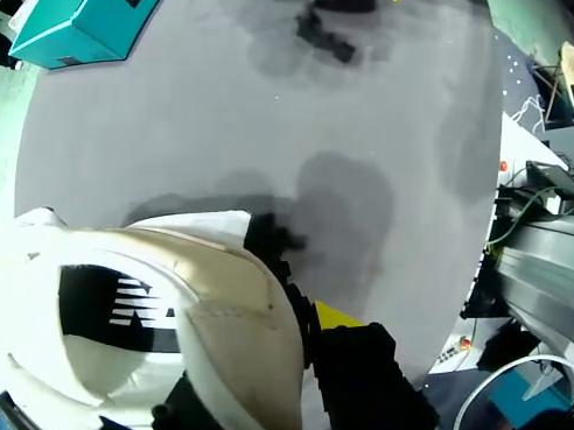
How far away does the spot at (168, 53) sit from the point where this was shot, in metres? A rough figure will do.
0.28 m

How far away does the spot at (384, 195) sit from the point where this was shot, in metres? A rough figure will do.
0.29 m

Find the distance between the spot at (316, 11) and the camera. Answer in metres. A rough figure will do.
0.26 m

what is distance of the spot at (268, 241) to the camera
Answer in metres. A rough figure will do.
0.31 m

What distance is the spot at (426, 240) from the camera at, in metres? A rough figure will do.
0.30 m

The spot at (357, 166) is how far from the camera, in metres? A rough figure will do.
0.29 m

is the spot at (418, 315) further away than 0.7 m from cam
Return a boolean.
false

